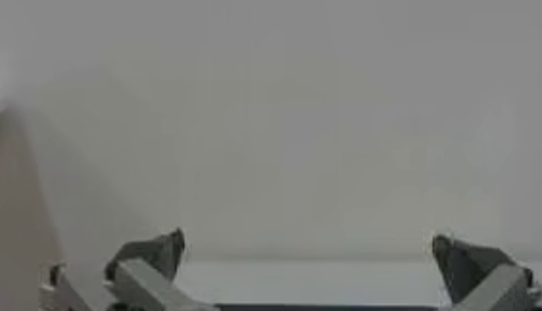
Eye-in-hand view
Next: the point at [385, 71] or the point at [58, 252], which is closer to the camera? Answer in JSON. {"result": "point at [385, 71]"}
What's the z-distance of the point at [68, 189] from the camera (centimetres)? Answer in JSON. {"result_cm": 78.7}
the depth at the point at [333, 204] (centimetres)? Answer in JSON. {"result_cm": 73.2}
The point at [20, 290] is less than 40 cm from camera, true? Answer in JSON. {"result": false}
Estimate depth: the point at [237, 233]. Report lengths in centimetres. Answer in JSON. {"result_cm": 76.1}
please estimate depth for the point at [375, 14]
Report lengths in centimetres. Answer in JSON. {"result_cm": 66.7}
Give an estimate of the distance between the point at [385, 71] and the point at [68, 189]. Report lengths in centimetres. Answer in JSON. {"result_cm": 40.9}
